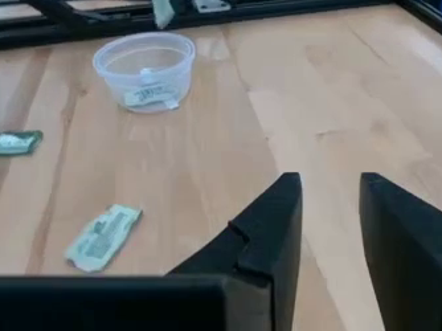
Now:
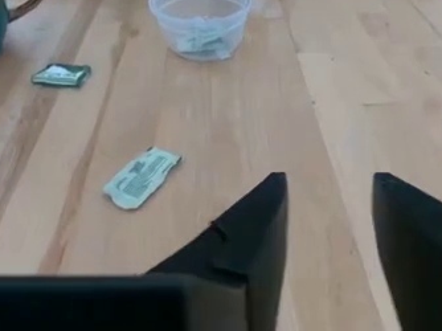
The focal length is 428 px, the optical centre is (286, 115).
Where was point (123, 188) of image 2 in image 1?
[85, 251]
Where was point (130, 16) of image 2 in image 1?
[78, 75]
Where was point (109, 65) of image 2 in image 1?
[60, 127]
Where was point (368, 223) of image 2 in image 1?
[330, 249]
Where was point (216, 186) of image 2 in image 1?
[179, 235]
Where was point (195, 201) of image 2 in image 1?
[159, 254]
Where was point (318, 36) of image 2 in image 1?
[265, 73]
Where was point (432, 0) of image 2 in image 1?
[369, 25]
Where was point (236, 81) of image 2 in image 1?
[189, 127]
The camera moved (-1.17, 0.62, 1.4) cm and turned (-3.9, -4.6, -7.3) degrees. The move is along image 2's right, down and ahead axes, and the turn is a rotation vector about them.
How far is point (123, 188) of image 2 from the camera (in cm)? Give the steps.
Same point in image 1: (85, 251)
Lens distortion: small
Corrected for the turn = (85, 251) rotated by (3.9, 4.6, 7.3) degrees = (116, 193)
Disparity in x = 116 - 123 = -7 px, too small to triangulate
Depth ≈ 30.5 cm
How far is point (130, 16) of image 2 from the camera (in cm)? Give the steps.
Same point in image 1: (78, 75)
Lens distortion: small
Corrected for the turn = (78, 75) rotated by (3.9, 4.6, 7.3) degrees = (125, 24)
Disparity in y = 24 - 16 = 8 px, too small to triangulate
Depth ≈ 51.5 cm
